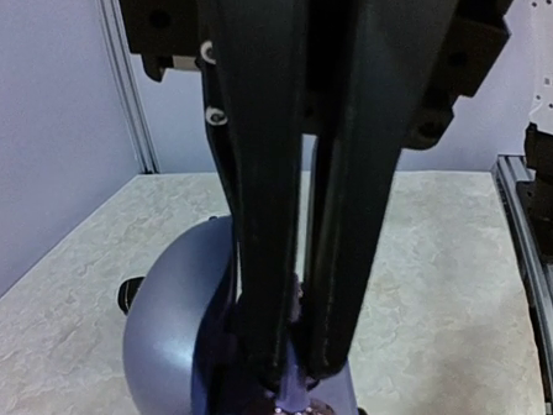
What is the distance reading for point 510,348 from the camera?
13.36 inches

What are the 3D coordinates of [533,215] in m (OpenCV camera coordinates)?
(0.344, 0.010, 0.490)

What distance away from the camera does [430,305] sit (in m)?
0.414

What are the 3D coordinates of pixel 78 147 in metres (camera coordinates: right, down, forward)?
(-0.373, -0.113, 0.727)

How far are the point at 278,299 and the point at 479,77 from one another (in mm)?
89

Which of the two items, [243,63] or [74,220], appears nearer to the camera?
[243,63]

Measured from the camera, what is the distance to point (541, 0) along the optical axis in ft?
1.052

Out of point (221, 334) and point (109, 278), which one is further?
point (109, 278)

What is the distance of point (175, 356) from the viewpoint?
6.1 centimetres

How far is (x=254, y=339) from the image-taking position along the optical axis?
0.062 metres

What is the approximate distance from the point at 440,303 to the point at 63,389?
411mm

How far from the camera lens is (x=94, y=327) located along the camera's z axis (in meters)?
0.461

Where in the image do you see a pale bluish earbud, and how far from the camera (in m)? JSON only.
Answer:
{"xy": [299, 397], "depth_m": 0.065}

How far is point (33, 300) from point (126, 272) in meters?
0.148

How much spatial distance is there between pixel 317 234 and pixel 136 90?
0.888 m

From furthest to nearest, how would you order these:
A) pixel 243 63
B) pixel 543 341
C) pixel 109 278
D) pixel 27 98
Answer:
1. pixel 27 98
2. pixel 109 278
3. pixel 543 341
4. pixel 243 63

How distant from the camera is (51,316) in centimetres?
48.7

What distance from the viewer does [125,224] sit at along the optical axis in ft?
2.239
